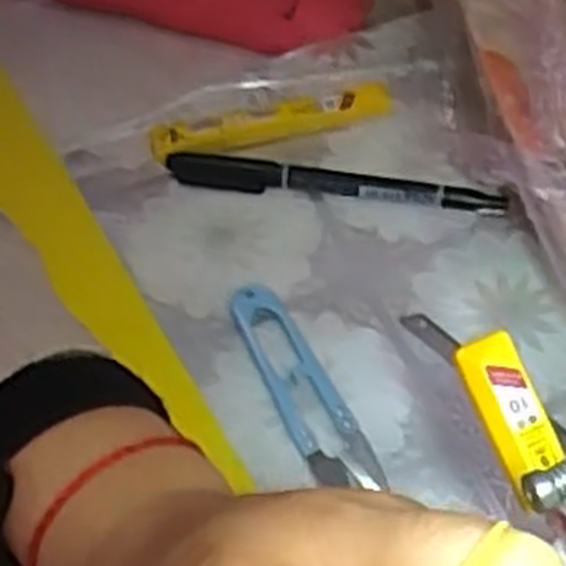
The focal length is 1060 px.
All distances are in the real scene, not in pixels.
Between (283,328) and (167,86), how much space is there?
0.453 feet

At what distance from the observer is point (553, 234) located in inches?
13.17

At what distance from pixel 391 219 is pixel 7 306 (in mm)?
176

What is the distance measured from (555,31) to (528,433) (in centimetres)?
15.4

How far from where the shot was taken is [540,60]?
1.154ft

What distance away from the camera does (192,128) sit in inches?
17.93

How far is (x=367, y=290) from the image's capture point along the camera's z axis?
1.359ft

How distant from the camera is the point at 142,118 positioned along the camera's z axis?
0.47 metres

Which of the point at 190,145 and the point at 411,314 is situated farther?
the point at 190,145

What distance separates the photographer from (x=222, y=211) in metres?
0.44

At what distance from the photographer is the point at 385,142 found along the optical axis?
1.498 feet

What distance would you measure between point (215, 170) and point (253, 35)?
7.9 cm

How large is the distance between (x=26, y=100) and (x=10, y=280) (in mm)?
180

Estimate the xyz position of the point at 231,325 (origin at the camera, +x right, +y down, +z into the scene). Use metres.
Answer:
(-0.020, 0.017, 0.410)

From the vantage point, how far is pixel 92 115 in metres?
0.47

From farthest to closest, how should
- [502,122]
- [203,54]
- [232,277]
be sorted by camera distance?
[203,54]
[232,277]
[502,122]

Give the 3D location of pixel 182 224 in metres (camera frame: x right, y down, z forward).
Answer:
(-0.042, -0.024, 0.439)

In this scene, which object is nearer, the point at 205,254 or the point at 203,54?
the point at 205,254

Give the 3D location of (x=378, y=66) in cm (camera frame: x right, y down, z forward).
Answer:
(4.2, -9.6, 46.8)

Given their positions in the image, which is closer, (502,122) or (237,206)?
(502,122)

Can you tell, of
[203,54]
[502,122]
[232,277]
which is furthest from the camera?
[203,54]

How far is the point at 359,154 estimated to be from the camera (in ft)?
1.50

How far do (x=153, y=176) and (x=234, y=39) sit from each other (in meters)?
0.08
